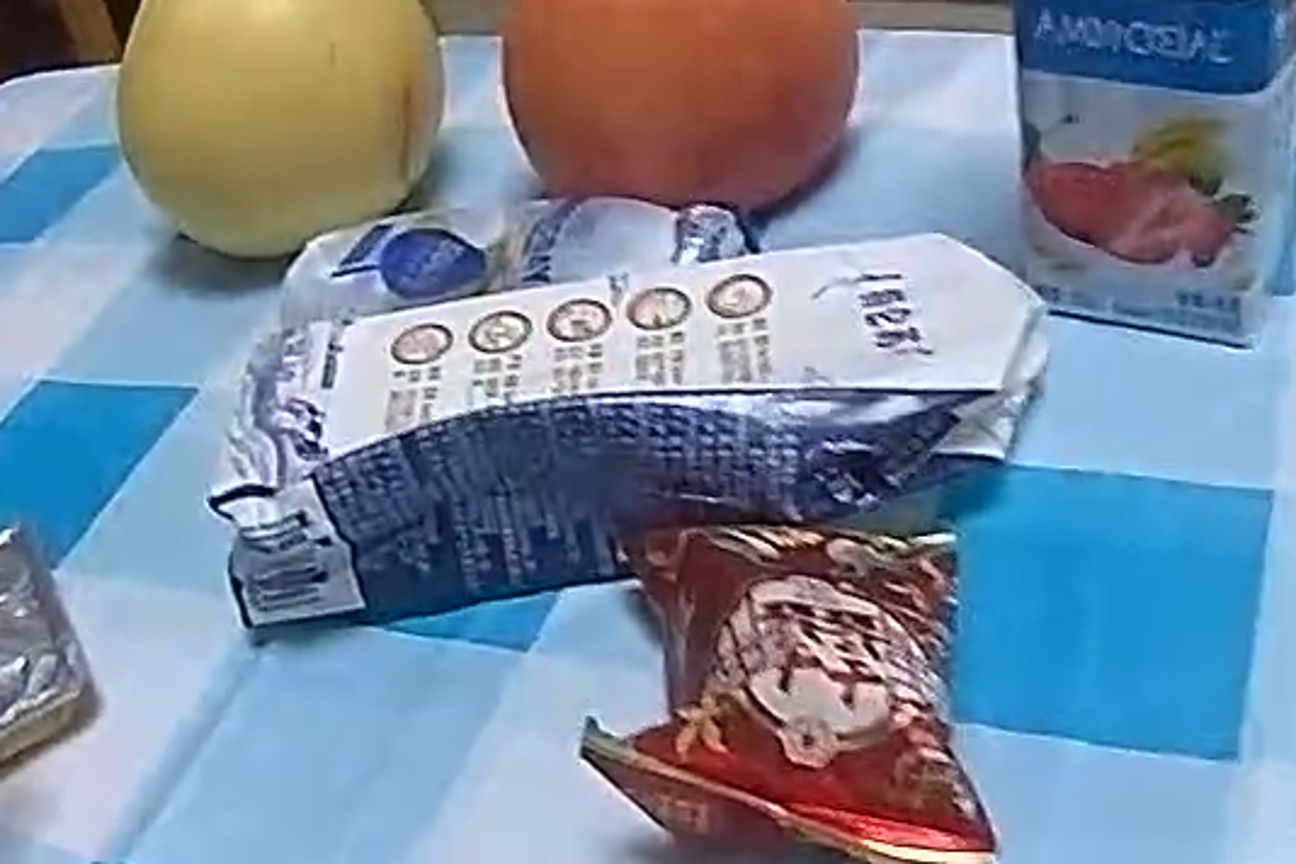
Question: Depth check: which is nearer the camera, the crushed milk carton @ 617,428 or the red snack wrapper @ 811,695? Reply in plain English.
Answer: Comparing how far the crushed milk carton @ 617,428 and the red snack wrapper @ 811,695 are from the camera, the nearer is the red snack wrapper.

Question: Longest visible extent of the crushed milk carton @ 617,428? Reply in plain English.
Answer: The maximum extent of the crushed milk carton @ 617,428 is roughly 13.8 centimetres.

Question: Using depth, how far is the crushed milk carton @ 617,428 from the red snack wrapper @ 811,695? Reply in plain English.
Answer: The distance from the crushed milk carton @ 617,428 to the red snack wrapper @ 811,695 is 6.1 centimetres.

